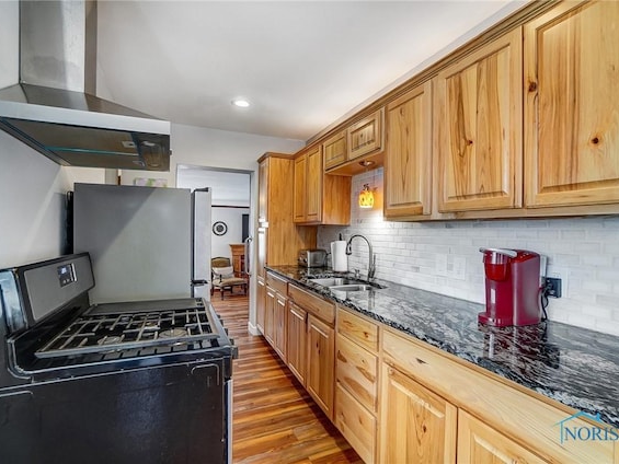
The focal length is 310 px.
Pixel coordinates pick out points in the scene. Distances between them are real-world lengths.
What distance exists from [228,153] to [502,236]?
3265 mm

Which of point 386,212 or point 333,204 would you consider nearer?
point 386,212

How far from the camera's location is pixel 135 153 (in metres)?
1.51

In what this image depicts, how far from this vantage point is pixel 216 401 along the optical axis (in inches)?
42.8

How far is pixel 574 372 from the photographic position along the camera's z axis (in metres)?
0.91

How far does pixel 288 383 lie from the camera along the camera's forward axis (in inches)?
111

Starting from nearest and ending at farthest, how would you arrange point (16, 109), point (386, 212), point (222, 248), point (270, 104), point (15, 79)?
1. point (16, 109)
2. point (15, 79)
3. point (386, 212)
4. point (270, 104)
5. point (222, 248)

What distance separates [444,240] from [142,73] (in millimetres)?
2572

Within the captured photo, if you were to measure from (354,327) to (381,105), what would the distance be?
147cm

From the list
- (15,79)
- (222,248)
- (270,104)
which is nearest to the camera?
(15,79)

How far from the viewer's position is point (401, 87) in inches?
75.4

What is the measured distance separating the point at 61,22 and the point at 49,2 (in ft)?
0.26

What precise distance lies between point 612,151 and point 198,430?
5.35ft

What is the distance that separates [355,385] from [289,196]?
2412 mm

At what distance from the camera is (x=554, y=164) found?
112 centimetres

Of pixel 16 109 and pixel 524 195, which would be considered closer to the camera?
pixel 16 109

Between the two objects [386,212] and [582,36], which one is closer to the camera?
[582,36]

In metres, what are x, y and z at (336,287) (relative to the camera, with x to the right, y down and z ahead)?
(0.23, 0.46, 2.61)

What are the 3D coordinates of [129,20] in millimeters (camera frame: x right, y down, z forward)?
(-1030, -1220, 1869)

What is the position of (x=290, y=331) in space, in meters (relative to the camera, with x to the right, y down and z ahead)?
(-0.16, 0.89, 2.84)

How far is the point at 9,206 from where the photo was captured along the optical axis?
44.2 inches

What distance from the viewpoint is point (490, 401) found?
101 cm

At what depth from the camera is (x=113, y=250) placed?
1.77 m
